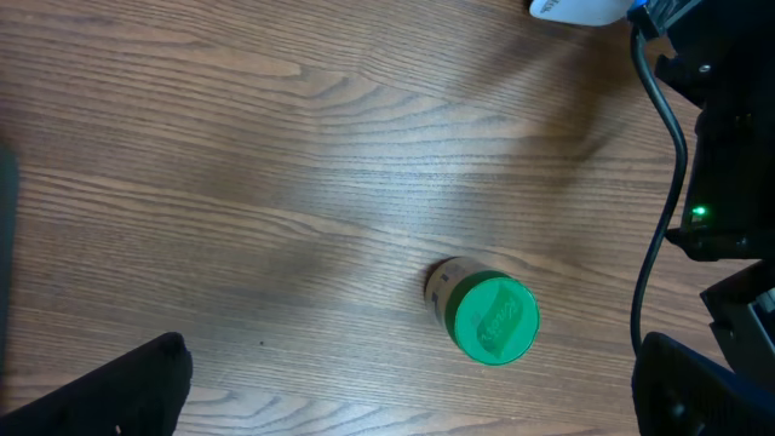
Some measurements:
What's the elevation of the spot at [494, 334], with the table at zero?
0.087 m.
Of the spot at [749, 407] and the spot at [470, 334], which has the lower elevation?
The spot at [470, 334].
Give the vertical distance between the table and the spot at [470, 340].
0.087 m.
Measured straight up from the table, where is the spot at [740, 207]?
0.174 m.
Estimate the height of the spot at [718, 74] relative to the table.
0.141 m.
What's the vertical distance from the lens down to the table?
0.344 m.
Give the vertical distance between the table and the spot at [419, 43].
0.000 m.
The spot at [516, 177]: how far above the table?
0.000 m.
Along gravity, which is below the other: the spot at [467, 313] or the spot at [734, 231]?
The spot at [467, 313].
